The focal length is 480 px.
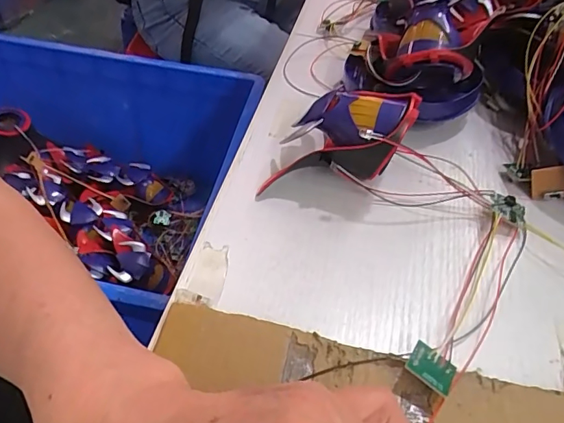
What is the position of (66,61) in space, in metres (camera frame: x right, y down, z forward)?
(-0.338, -0.234, 0.734)

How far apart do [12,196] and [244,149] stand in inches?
6.40

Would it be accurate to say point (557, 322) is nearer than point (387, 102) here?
Yes

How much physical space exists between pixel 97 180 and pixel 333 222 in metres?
0.557

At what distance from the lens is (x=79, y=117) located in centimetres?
80.2

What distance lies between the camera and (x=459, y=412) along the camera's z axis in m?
0.228

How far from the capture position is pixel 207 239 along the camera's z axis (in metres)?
0.292

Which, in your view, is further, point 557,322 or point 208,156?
point 208,156

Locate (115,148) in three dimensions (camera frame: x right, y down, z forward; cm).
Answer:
(-29.6, -11.2, 83.6)

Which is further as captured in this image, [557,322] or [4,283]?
[557,322]

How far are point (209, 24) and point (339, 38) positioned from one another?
1.431ft

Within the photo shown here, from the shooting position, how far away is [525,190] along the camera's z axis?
1.148 feet

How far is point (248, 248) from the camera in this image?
29.2 cm

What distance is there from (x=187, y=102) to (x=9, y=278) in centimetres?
56.3

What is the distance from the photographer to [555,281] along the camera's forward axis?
0.295m

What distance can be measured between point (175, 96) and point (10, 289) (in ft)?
1.861

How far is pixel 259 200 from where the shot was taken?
32.3cm

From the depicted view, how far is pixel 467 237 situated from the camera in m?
0.315

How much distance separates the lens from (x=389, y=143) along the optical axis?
296 millimetres

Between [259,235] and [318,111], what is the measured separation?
0.094m

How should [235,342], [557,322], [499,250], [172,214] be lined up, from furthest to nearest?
[172,214], [499,250], [557,322], [235,342]

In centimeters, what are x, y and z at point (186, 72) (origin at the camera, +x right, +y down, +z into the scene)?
(-14.4, -20.9, 71.2)

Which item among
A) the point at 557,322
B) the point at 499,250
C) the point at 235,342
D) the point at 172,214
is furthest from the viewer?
the point at 172,214
